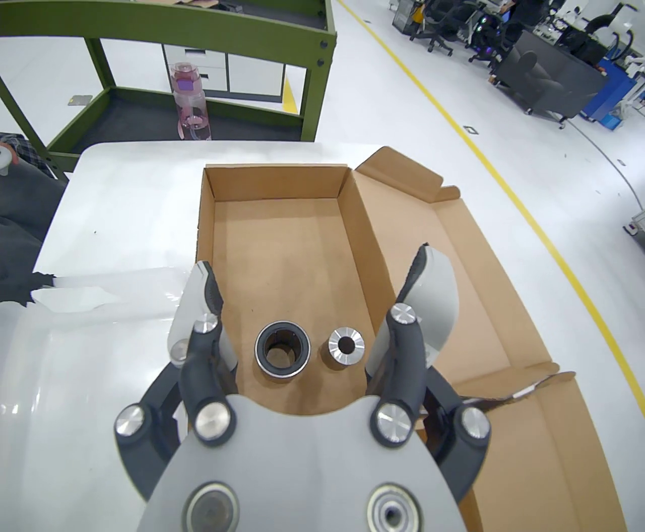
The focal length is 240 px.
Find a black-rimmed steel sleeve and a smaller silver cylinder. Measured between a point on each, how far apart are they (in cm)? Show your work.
Black-rimmed steel sleeve: at (282, 348), depth ~ 27.5 cm
Smaller silver cylinder: at (344, 345), depth ~ 25.9 cm
Gap across the image ~ 6.9 cm
Depth gap = 27.5 - 25.9 = 1.6 cm
Distance = sqrt(gap across the image**2 + depth gap**2) = sqrt(6.9**2 + 1.6**2) = 7.1 cm
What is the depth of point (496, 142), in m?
1.942
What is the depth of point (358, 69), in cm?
222.4
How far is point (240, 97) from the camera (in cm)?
166.2
